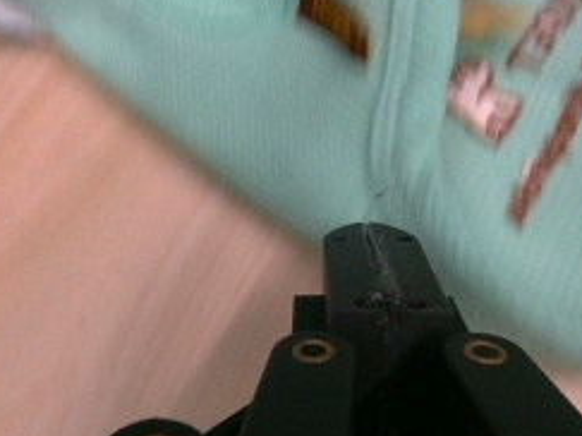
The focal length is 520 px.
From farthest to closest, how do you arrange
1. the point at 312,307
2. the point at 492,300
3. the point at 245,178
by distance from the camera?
1. the point at 245,178
2. the point at 492,300
3. the point at 312,307

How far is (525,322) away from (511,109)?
0.191ft

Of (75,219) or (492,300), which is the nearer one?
(492,300)

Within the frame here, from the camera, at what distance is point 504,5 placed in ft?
0.494

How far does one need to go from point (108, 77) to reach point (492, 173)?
4.22 inches

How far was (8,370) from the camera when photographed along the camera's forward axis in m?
0.126

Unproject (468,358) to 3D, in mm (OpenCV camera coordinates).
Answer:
(24, 19, 68)

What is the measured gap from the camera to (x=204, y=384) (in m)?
0.122

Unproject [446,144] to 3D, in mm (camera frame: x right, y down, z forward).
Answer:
(42, -19, 137)

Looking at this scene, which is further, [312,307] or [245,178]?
[245,178]

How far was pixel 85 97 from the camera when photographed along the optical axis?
14.8 centimetres

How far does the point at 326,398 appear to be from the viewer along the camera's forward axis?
0.199 feet

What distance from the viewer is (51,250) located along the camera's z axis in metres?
0.135

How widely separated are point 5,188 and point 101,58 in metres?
0.043

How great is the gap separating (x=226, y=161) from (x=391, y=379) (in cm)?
7.5

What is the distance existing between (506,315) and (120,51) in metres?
0.122

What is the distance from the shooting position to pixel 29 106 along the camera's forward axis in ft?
0.486

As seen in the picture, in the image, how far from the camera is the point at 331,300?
7.9 cm

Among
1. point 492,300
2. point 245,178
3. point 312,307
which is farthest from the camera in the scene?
point 245,178

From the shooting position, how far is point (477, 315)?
10.9 centimetres

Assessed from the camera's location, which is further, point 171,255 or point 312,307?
point 171,255

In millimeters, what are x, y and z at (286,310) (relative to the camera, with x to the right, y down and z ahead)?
(-1, 22, 126)

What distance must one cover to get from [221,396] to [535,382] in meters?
0.078
